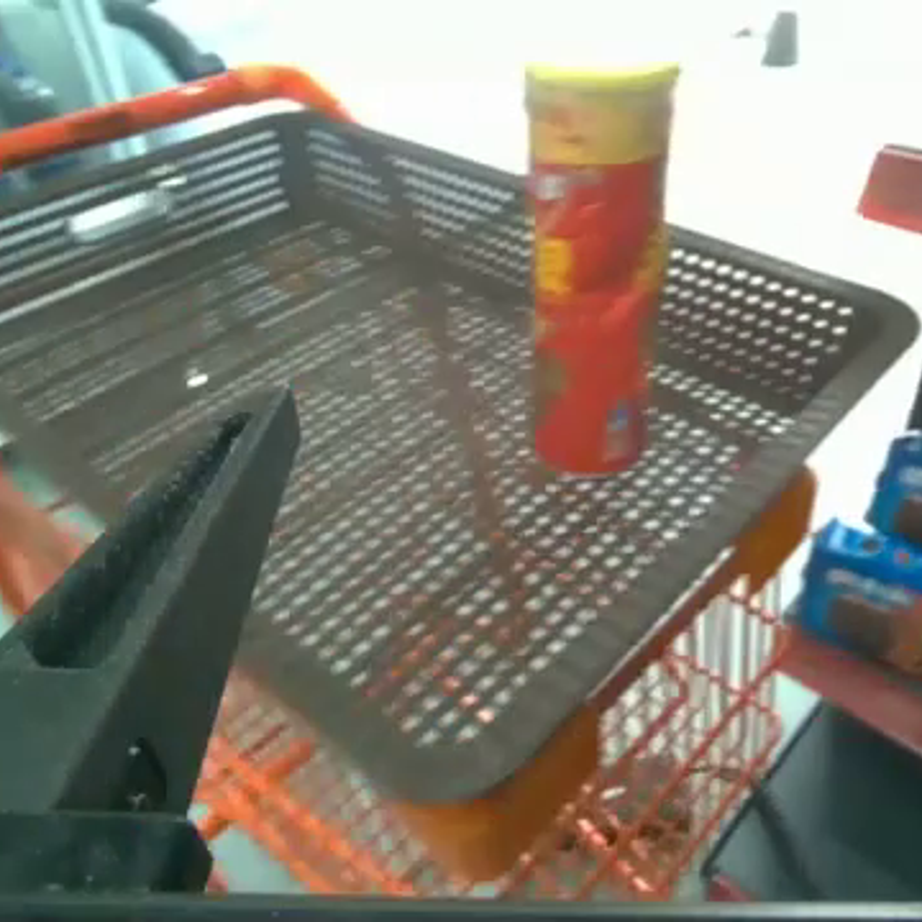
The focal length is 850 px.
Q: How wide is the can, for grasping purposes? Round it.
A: 2 in
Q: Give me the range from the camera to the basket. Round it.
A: 23 in
